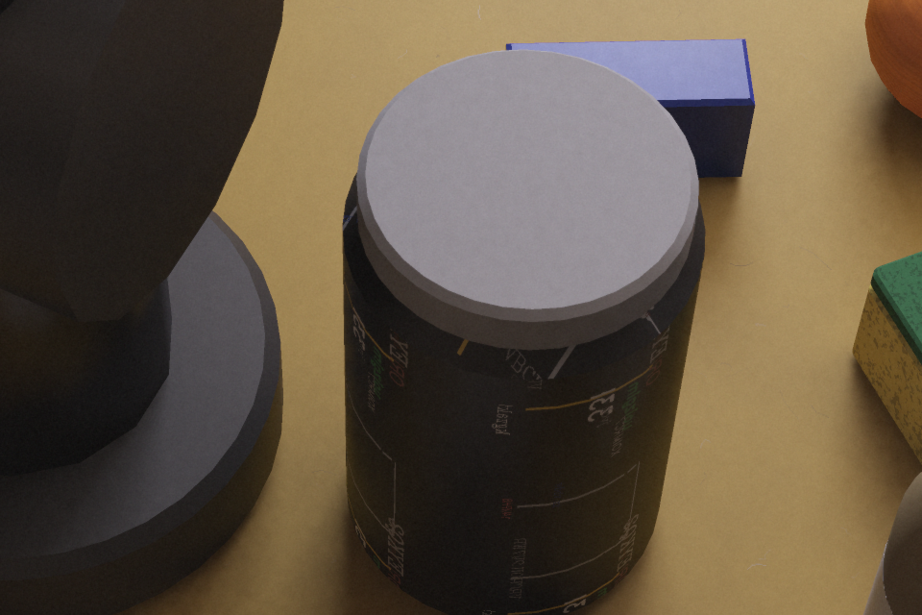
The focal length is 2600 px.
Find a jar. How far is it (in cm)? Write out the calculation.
Location: (516, 330)
Endpoints: (344, 332), (690, 332)
Span in pixels = 690 − 344 = 346 px
Actual span ≈ 8.2 cm
Depth = focal length × actual span / span in pixels = 2600 × 8.2 / 346 = 61.6 cm
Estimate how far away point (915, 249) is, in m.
0.756
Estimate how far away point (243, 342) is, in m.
0.689
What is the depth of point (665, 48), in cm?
75.0
